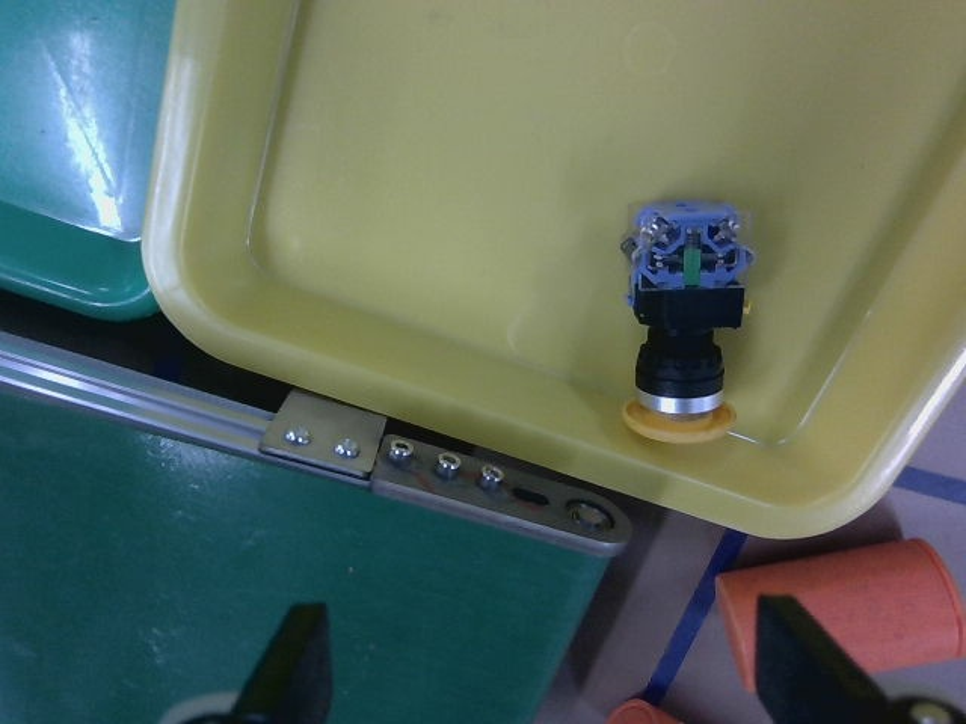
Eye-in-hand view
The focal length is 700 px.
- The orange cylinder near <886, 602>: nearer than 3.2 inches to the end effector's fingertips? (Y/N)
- N
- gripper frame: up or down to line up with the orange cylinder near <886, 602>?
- down
